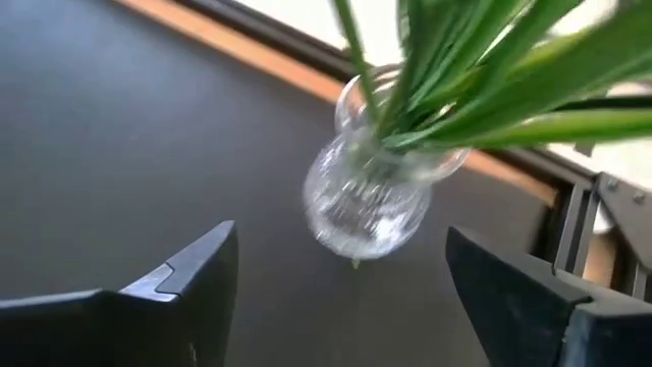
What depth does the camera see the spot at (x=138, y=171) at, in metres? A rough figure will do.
0.24 metres.
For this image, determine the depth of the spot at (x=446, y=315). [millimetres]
230 millimetres.
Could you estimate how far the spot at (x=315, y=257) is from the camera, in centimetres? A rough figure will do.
23 centimetres.
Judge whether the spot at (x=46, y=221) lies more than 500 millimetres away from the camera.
No.
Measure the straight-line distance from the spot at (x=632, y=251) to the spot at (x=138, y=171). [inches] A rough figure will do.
15 inches.
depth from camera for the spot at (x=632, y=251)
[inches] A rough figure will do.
10 inches.
